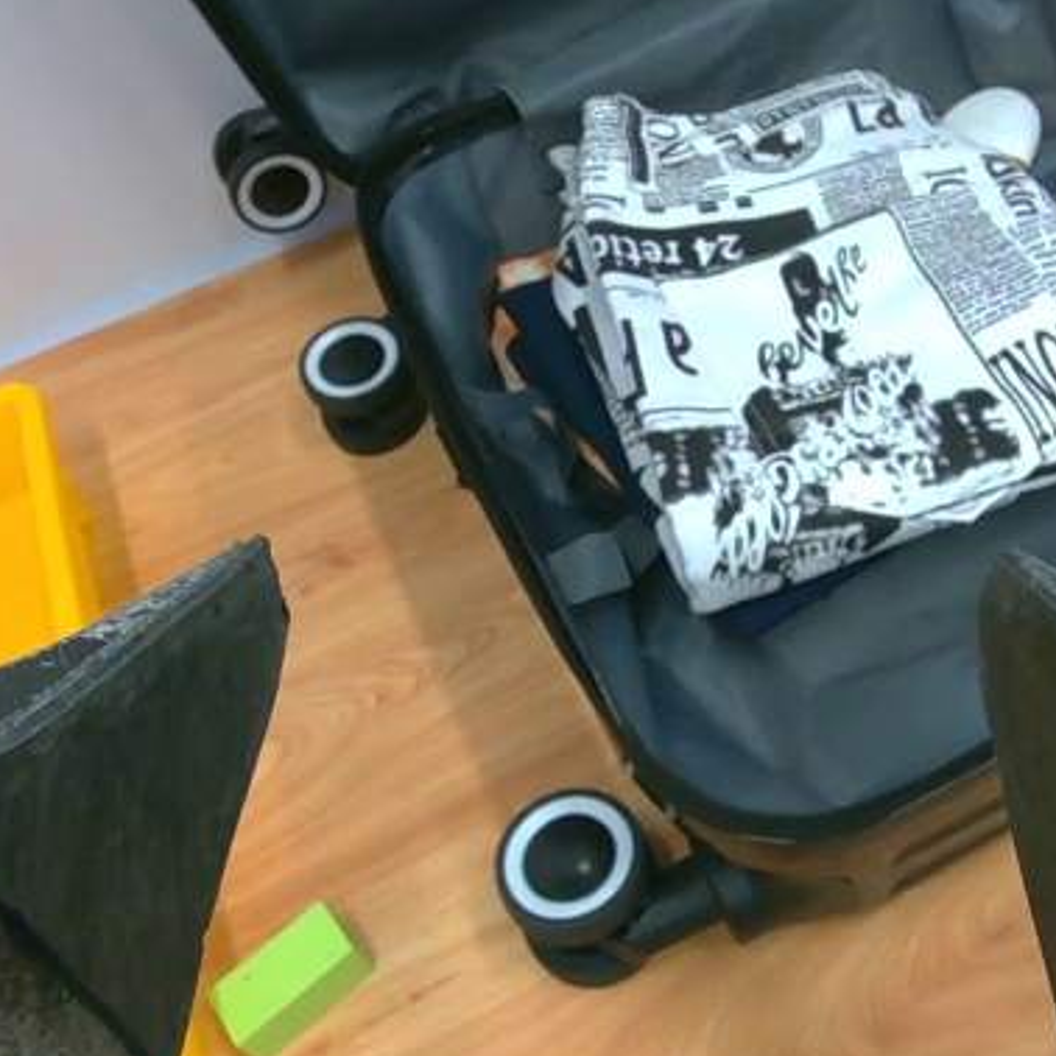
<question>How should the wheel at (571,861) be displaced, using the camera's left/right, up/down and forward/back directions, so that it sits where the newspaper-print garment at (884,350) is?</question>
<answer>Right: 120 mm, up: 181 mm and forward: 60 mm.</answer>
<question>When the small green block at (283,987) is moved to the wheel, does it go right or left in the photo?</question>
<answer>Right.</answer>
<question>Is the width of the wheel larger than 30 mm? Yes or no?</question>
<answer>Yes.</answer>
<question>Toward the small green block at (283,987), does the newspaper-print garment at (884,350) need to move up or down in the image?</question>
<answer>Down.</answer>
